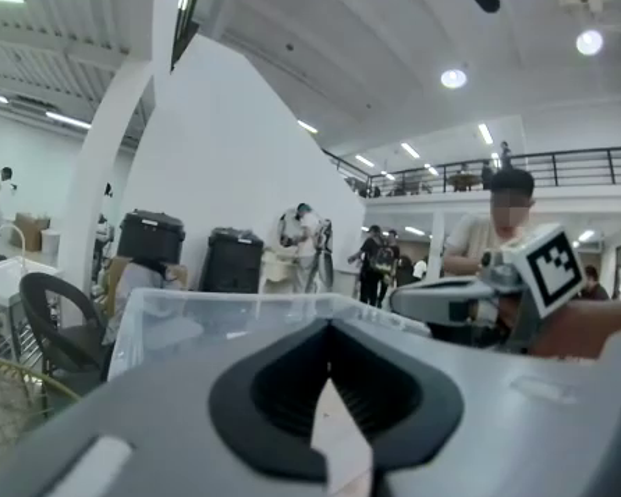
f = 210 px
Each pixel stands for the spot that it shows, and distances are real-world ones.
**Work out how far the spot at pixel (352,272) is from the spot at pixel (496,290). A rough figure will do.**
roughly 3.6 metres

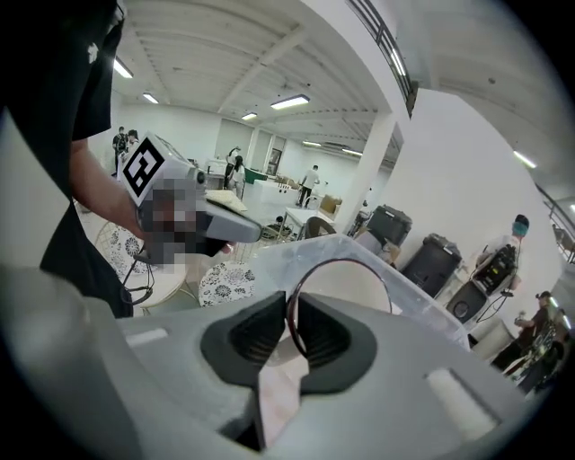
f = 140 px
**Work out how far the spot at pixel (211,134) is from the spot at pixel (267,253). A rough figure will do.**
roughly 6.5 metres

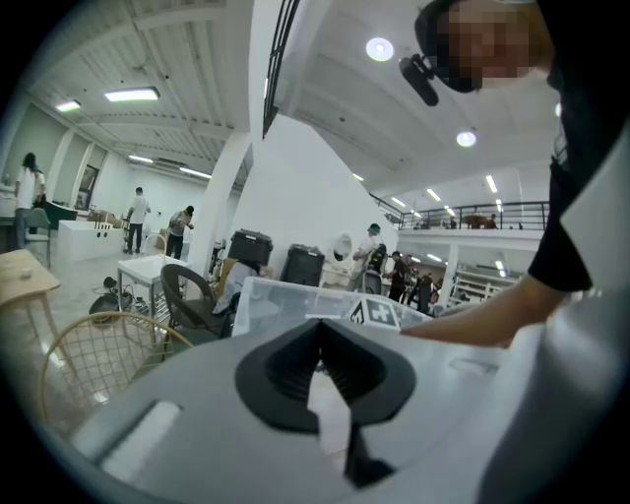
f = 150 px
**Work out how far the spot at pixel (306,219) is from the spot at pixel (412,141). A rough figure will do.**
roughly 5.5 metres

